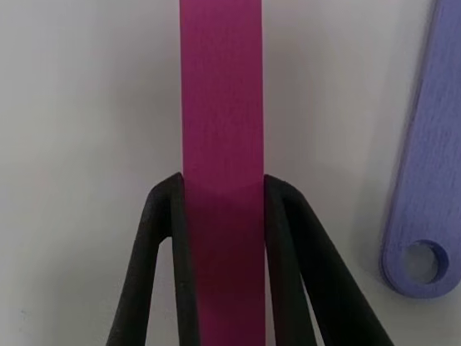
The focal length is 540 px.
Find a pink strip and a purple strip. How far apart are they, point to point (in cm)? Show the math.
Pink strip: pixel (220, 71), depth ≈ 11.1 cm
Purple strip: pixel (448, 128), depth ≈ 12.9 cm
Offset across the image ≈ 5.7 cm
Depth offset = 12.9 - 11.1 = 1.8 cm
Total distance = √(offset across the image² + depth offset²) = √(5.7² + 1.8²) = 6.0 cm
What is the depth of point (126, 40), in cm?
15.2
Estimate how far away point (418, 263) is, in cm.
13.0
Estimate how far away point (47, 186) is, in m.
0.148
